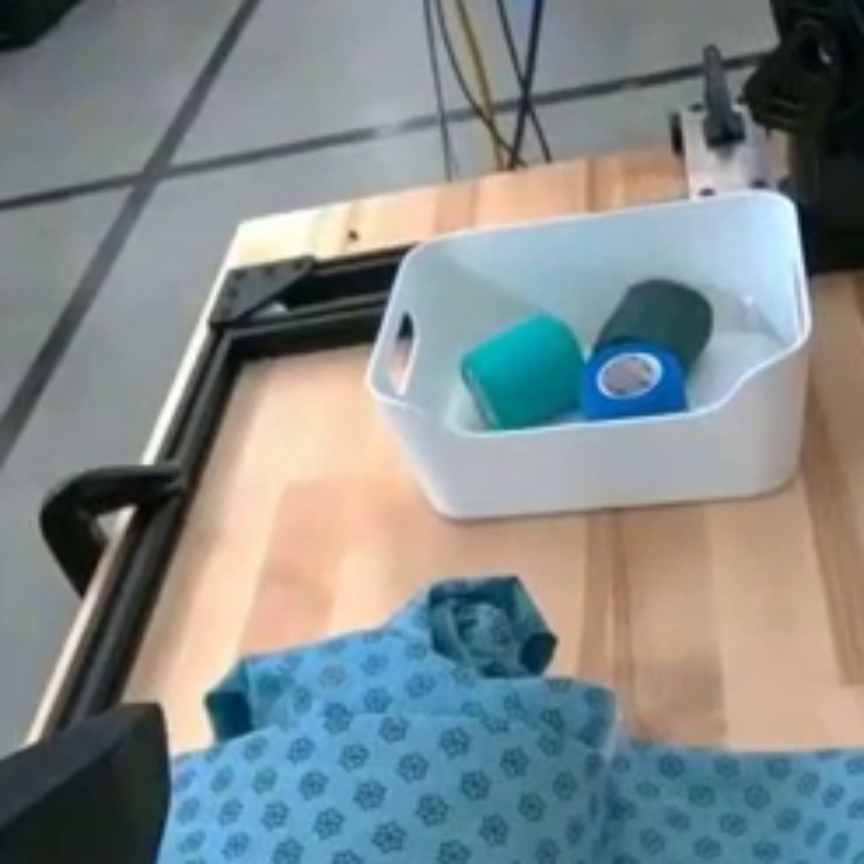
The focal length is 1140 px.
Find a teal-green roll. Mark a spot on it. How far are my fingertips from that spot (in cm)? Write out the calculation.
Where the fingertips would meet: pixel (576, 744), depth ≈ 11.0 cm
Teal-green roll: pixel (519, 376), depth ≈ 55.1 cm
Ahead = object depth − fingertip depth = 55.1 − 11.0 = 44.1 cm
Right of the fingertips ≈ 1.3 cm
Down from the fingertips ≈ -10.1 cm
Distance = √(ahead² + right² + down²) = √(44.1² + 1.3² + (-10.1)²) = 45.3 cm
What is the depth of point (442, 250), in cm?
59.1
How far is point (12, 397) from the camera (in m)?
2.402
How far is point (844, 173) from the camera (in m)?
0.581
